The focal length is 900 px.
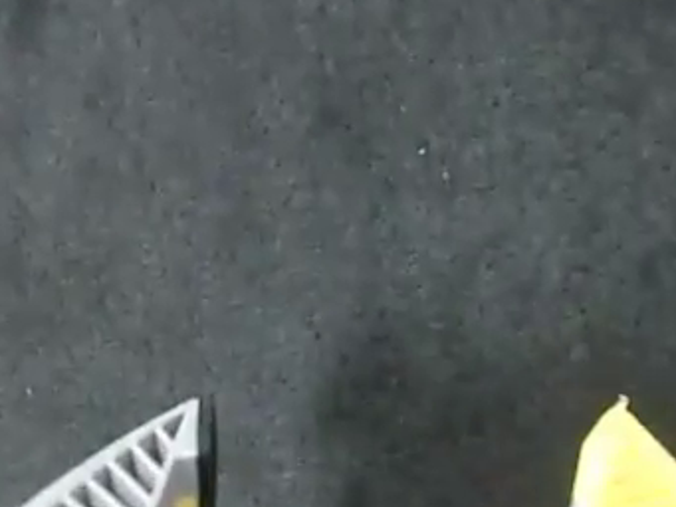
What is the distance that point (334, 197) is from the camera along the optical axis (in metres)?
0.148

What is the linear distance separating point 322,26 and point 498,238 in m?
0.046

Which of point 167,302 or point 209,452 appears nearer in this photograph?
point 209,452

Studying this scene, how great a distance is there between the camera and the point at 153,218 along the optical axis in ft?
0.508

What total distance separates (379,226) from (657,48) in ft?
0.159

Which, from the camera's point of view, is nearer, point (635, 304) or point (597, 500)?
point (597, 500)

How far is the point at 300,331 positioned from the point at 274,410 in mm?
14

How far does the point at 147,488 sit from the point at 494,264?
64mm

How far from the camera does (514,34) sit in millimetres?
146

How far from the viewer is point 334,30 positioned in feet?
0.500

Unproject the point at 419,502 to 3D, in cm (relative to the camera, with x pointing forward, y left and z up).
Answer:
(13.8, -1.2, -3.8)

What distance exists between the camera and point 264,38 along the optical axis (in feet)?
0.508

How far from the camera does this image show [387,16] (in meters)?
0.151

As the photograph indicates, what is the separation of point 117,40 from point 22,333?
0.056 meters

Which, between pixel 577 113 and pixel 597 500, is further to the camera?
pixel 577 113

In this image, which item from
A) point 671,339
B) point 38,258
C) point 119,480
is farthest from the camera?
point 38,258

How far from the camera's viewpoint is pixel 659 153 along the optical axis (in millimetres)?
139

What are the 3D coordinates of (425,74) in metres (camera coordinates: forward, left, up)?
(0.148, -0.014, 0.029)

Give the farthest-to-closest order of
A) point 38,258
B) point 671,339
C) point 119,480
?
1. point 38,258
2. point 671,339
3. point 119,480

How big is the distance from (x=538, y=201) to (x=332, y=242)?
32 mm

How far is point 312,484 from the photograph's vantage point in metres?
0.142

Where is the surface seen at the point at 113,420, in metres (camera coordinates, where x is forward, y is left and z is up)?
(0.151, 0.038, -0.029)

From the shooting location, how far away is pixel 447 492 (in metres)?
0.138
